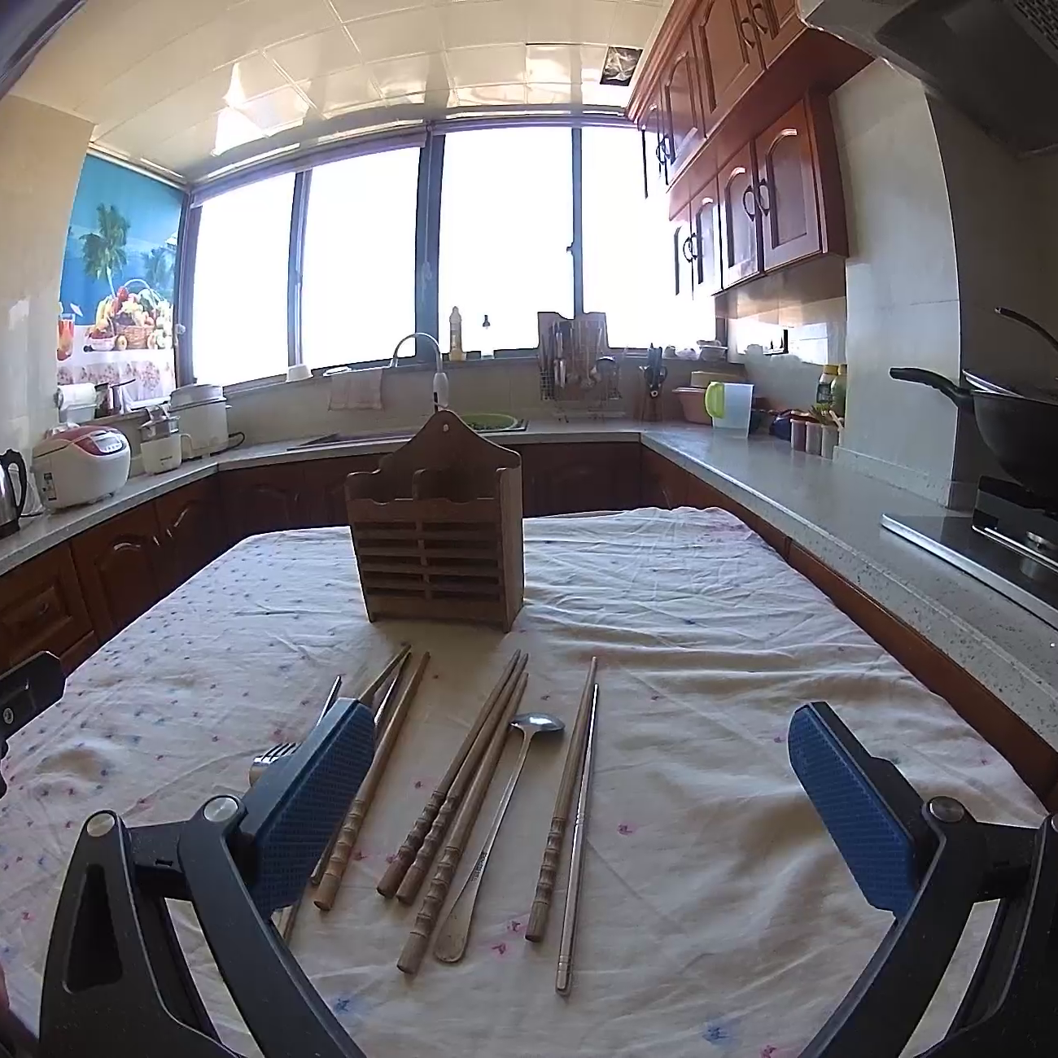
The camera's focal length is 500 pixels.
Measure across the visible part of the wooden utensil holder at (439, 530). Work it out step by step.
Actual size ≈ 19.2 cm
Edges: (433, 413), (435, 621)
Size in the image = √((435 − 433)² + (621 − 413)²) = 208 px
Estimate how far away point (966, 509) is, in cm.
61.6
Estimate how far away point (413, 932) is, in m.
0.158
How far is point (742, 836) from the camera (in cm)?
21.1
